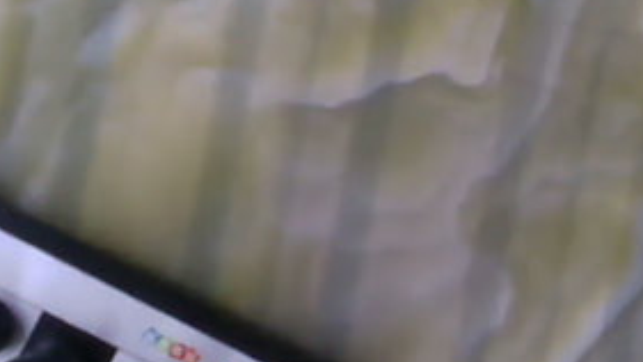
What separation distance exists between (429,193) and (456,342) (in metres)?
0.042

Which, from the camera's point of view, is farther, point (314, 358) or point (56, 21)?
point (56, 21)

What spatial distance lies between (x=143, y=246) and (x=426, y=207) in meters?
0.079

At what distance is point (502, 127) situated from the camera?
11.20 inches

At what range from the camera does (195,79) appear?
297 mm

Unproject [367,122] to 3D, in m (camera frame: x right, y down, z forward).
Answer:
(0.013, -0.016, 0.290)

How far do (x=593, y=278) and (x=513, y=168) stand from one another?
0.038 metres

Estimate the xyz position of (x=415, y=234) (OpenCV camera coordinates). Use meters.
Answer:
(0.026, 0.015, 0.286)

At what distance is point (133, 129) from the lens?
0.298 metres

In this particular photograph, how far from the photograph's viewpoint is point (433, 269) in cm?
28.5

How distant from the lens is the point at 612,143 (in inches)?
11.03

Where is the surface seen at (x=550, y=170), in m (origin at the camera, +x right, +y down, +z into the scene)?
(0.063, -0.003, 0.282)

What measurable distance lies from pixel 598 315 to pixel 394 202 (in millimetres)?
65

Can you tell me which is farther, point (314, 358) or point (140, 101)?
point (140, 101)

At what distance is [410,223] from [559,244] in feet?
0.137

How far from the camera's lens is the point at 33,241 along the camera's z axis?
0.285 metres

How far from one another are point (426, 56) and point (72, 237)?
4.22 inches

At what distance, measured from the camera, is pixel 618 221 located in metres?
0.278

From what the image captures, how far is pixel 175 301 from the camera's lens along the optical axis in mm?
280

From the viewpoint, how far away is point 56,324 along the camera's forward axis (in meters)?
0.281
